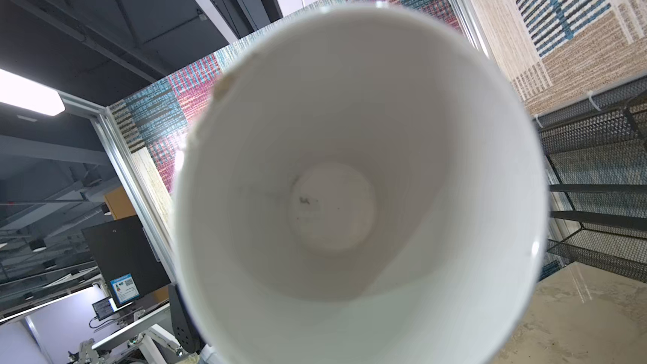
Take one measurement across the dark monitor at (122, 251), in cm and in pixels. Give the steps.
Actual size ≈ 22.2 cm
Edges: (108, 222), (144, 295)
Apparent size = sqrt((144 - 108)^2 + (295 - 222)^2) = 81 px
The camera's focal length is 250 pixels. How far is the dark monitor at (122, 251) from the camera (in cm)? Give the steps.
Depth = focal length * actual size / apparent size = 250 * 22.2 / 81 = 68.5 cm
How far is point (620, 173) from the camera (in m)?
0.540
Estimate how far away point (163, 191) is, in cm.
71.1
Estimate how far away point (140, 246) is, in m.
0.748
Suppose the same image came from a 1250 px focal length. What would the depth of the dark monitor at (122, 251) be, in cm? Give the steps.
Depth = focal length * actual size / apparent size = 1250 * 22.2 / 81 = 342.6 cm
